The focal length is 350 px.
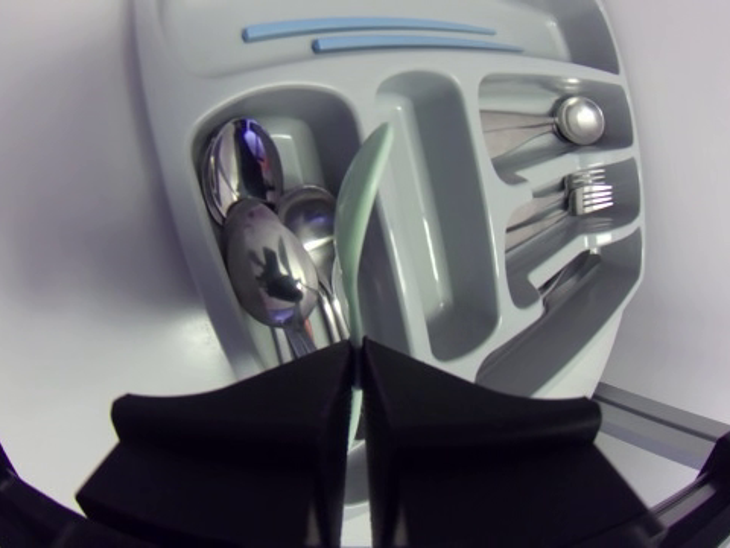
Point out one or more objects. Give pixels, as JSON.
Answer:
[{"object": "slim pale green utensil", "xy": [364, 213]}]

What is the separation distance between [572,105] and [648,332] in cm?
53.9

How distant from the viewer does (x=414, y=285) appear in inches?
5.46

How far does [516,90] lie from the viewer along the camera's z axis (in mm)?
197

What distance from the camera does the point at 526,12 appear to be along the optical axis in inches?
8.23

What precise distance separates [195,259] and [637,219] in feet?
1.119

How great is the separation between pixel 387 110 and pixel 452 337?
0.375ft

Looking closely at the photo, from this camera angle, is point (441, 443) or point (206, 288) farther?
point (206, 288)

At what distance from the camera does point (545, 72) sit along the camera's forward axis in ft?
0.488

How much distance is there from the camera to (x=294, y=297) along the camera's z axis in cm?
12.8

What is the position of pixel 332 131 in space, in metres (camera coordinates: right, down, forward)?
(-0.012, -0.054, 0.123)

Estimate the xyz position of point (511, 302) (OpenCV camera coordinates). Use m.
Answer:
(0.074, 0.015, 0.163)

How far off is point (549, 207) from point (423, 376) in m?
0.236

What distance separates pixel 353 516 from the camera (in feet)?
0.501

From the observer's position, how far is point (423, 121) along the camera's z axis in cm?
14.8

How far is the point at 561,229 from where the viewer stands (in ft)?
0.809

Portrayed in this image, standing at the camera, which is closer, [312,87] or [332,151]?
[312,87]

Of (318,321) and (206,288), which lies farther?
(318,321)
